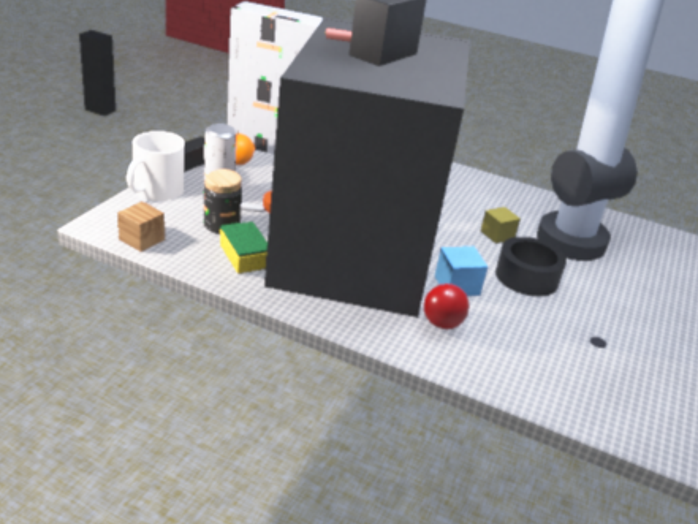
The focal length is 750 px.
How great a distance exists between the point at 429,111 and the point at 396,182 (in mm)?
110

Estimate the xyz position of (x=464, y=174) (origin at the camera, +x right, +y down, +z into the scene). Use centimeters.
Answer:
(23.5, -17.9, 154.3)

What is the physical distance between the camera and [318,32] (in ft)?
3.714

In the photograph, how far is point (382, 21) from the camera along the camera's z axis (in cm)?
100.1

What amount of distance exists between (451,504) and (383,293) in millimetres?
1024

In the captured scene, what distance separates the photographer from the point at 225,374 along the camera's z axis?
221.7 cm

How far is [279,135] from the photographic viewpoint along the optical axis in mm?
997

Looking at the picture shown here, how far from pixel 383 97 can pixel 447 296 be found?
0.980ft

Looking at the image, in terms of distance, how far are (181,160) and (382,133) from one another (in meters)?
0.468

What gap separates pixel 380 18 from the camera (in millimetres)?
1001

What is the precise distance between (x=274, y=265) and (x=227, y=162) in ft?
0.869

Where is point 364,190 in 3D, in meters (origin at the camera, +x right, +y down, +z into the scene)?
(0.021, -0.097, 1.021)

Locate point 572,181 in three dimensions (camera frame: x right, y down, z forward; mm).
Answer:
(370, -135, 1261)

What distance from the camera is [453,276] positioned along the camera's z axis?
115.0 cm

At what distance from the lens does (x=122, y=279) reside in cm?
253.8

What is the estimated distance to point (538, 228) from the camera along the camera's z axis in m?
1.351

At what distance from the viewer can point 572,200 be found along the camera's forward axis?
1269 millimetres

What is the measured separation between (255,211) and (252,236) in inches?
5.74
